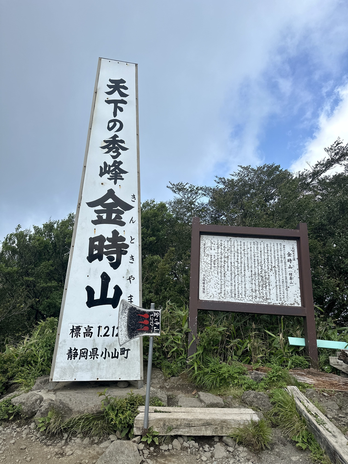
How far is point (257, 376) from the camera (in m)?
4.56
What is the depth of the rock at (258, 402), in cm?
391.0
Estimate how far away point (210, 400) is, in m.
3.98
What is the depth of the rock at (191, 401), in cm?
398.0
